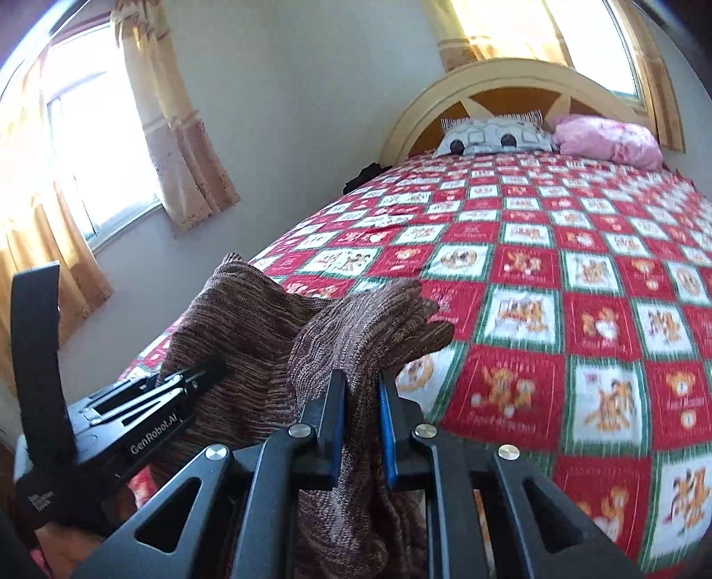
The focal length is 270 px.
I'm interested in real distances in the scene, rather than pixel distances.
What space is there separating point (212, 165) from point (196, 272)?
0.573m

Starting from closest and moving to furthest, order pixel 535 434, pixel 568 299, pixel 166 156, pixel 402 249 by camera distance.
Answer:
pixel 535 434 < pixel 568 299 < pixel 402 249 < pixel 166 156

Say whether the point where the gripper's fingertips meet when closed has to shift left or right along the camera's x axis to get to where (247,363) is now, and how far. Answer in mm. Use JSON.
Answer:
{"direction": "left", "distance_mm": 84}

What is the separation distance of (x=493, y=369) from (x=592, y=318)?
0.133 m

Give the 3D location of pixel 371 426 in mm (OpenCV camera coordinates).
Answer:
(5, 49, 103)

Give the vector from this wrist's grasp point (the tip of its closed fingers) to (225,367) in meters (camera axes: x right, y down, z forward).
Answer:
(-0.098, 0.008, 0.049)

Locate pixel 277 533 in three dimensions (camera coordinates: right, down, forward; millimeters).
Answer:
(-17, 47, 40)

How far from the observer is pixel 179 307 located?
118.5 cm

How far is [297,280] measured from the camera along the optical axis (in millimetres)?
467

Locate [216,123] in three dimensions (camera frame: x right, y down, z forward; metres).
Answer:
(-0.803, -1.035, 1.138)

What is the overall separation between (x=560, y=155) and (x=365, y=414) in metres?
1.280

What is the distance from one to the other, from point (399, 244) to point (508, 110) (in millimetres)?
1375

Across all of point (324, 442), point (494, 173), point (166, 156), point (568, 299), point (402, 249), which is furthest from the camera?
point (166, 156)

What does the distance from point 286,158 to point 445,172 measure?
1158mm

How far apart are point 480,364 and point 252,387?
0.615 ft

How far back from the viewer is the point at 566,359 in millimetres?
186

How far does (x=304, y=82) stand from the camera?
1.516 meters

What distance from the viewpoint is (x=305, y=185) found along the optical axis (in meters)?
1.740

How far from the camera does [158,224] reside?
1.033 meters

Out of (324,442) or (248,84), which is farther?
(248,84)

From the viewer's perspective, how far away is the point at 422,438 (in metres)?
0.072

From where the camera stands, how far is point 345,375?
11.6cm

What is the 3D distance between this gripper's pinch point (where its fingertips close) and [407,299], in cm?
4.8

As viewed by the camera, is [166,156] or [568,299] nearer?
[568,299]

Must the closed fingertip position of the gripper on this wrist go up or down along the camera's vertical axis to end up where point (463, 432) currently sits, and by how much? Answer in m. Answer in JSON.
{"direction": "down", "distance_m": 0.056}

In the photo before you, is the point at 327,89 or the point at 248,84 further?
the point at 327,89

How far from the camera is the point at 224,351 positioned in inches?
7.27
